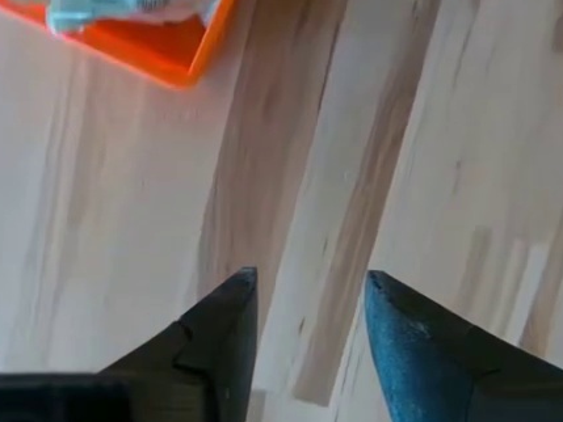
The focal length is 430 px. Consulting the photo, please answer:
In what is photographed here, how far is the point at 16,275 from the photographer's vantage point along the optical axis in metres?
0.224

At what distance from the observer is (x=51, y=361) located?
0.227m

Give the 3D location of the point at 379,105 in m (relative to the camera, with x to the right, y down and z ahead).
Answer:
(0.049, -0.053, 0.213)

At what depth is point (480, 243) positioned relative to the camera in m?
0.217

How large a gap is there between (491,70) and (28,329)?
0.276 meters

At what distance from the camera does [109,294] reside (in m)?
0.223

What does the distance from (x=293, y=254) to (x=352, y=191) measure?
4.4 cm

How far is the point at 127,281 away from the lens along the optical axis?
223 millimetres

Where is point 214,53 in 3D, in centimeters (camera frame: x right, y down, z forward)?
(-3.3, -7.9, 21.3)

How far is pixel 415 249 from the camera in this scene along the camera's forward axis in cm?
21.8

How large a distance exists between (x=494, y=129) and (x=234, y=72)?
0.436 ft

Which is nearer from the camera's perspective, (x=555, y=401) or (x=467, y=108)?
(x=555, y=401)

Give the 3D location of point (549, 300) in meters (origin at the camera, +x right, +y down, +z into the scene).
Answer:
(0.138, 0.047, 0.218)

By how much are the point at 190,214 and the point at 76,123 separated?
2.93 inches

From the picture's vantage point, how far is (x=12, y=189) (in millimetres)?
220

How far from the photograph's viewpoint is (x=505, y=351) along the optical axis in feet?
0.214

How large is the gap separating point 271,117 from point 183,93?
46 millimetres

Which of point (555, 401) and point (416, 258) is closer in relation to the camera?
point (555, 401)

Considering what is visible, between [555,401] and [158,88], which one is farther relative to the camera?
[158,88]

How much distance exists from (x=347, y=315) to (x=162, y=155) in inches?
4.97

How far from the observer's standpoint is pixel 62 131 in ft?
0.713
